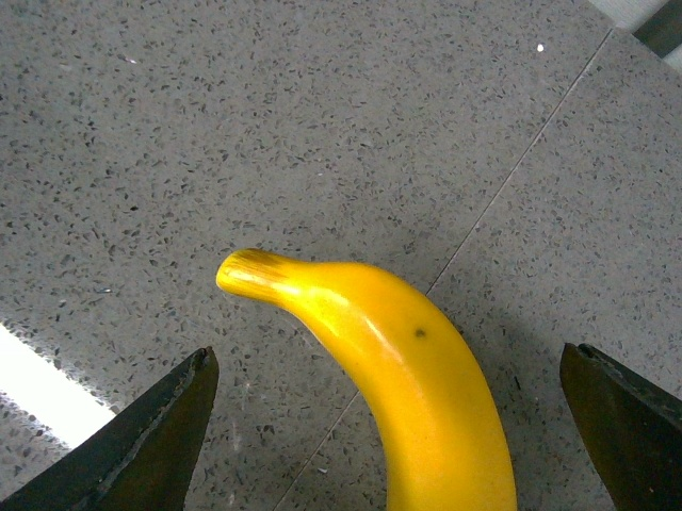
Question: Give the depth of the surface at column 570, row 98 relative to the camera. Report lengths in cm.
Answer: 21.3 cm, roughly.

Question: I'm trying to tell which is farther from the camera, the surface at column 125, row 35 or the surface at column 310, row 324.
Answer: The surface at column 125, row 35 is farther.

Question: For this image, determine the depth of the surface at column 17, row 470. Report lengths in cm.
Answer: It's roughly 13.4 cm from the lens.

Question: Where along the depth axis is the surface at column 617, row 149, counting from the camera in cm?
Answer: It's roughly 21.0 cm from the lens.

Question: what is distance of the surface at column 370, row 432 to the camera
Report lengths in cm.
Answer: Looks like 15.5 cm.

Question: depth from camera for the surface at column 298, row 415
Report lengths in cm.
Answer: Roughly 15.2 cm.

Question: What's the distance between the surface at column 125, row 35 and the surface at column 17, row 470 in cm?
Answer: I get 16.9 cm.

